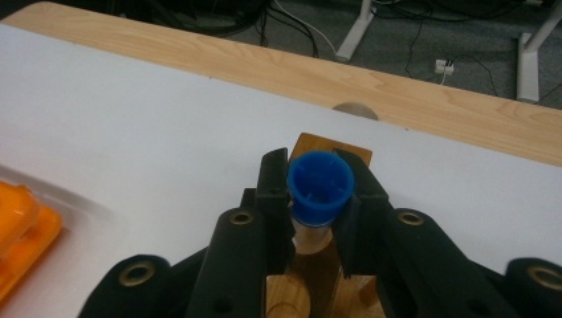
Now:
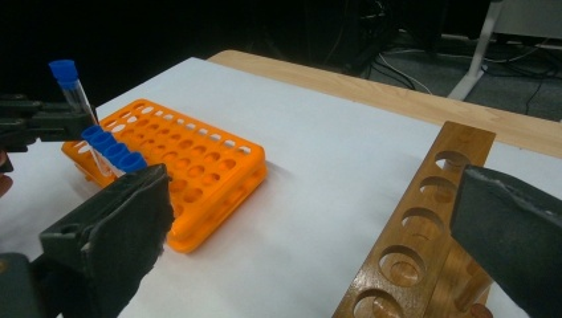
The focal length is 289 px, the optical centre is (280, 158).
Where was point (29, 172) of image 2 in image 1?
out of view
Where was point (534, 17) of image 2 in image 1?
out of view
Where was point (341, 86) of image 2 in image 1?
[200, 53]
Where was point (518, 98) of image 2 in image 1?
[404, 41]
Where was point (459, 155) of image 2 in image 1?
hidden
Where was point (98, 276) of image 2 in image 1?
on the gripper
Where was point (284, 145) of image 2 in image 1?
[105, 160]
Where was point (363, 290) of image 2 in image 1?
out of view
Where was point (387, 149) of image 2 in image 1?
[251, 149]
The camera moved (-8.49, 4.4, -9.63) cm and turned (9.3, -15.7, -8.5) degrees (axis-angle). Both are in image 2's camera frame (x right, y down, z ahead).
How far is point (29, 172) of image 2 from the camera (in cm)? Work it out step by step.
Match in image 1: out of view, so can't triangulate
Estimated depth ≈ 40.5 cm
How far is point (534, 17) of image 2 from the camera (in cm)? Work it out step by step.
Match in image 1: out of view, so can't triangulate
Estimated depth ≈ 122.0 cm
